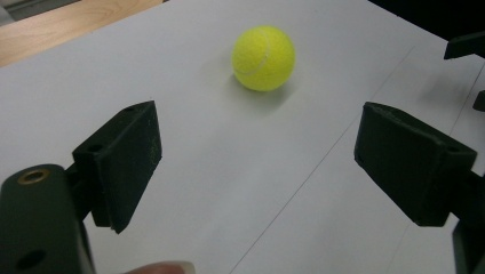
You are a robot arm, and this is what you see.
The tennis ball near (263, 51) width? Somewhere near 6.1 cm.
